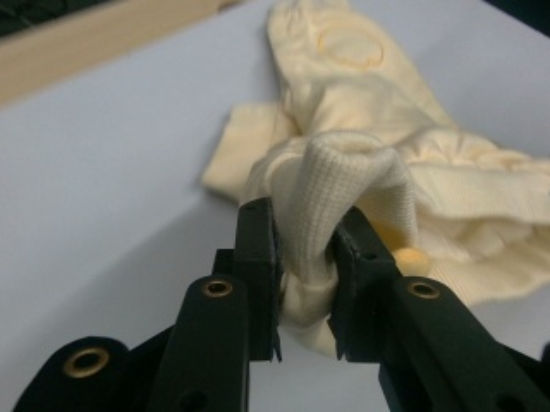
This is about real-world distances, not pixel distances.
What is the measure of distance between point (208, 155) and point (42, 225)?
0.376 ft

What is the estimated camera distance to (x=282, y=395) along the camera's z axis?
0.633ft

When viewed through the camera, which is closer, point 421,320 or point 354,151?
point 421,320

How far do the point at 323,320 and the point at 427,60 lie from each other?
14.06 inches

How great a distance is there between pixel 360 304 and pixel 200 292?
3.3 cm

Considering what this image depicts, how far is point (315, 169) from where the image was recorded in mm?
87

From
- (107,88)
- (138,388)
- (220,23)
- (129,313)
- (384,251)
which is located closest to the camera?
(138,388)

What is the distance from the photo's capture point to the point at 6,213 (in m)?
0.218

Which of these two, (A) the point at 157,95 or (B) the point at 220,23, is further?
(B) the point at 220,23

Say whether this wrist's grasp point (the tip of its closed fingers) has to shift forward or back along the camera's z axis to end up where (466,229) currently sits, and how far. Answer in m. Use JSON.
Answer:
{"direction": "forward", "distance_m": 0.055}

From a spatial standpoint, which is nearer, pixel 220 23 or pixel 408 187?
pixel 408 187

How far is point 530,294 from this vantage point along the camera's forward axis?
0.253 metres

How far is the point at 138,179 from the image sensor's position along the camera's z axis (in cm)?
24.6

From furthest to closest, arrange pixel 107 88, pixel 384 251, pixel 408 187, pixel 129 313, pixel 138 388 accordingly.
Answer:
pixel 107 88 > pixel 129 313 > pixel 408 187 > pixel 384 251 > pixel 138 388

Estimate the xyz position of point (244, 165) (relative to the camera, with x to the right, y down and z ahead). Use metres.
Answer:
(-0.020, -0.027, 0.250)

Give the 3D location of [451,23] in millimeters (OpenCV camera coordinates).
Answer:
(196, -204, 419)

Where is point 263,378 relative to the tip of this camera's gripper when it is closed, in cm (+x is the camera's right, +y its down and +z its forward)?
(-1.2, 8.3, 8.2)

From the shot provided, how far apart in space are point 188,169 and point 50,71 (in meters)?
0.156

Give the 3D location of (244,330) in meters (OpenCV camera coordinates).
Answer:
(-0.005, 0.020, 0.060)

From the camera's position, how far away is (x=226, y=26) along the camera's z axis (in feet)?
1.150

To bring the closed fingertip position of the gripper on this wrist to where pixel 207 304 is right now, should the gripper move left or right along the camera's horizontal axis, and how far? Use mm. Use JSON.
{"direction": "left", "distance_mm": 19}

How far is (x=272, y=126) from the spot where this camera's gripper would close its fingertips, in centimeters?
17.5

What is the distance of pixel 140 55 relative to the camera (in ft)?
1.012

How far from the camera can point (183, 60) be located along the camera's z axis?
0.314 m

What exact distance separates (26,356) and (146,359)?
0.538ft

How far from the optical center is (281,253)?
0.094 metres
